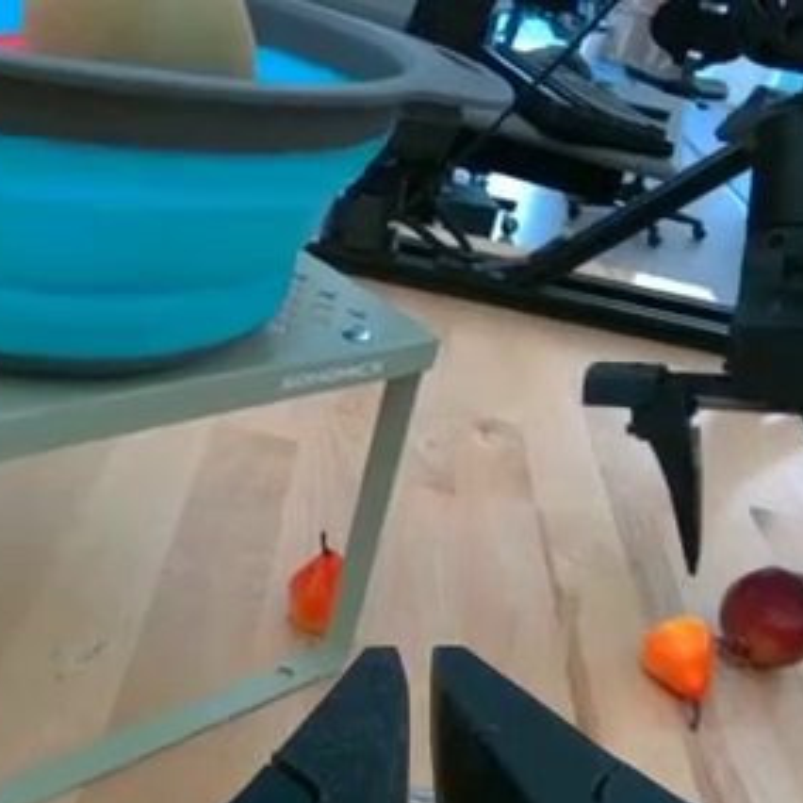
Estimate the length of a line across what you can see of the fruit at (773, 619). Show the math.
Physical span ≈ 4.6 cm
Edge pixels: (764, 666), (784, 569)
Span in pixels = √((784 − 764)² + (666 − 569)²) = 99 px
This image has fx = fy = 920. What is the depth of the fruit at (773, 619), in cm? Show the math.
Distance from the camera = focal length × physical span ÷ span in pixels = 920 × 4.6 ÷ 99 = 42.7 cm
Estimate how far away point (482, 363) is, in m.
0.67
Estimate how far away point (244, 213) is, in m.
0.20
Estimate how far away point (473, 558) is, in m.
0.47
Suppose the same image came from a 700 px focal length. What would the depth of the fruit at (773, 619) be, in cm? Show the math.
Distance from the camera = focal length × physical span ÷ span in pixels = 700 × 4.6 ÷ 99 = 32.5 cm
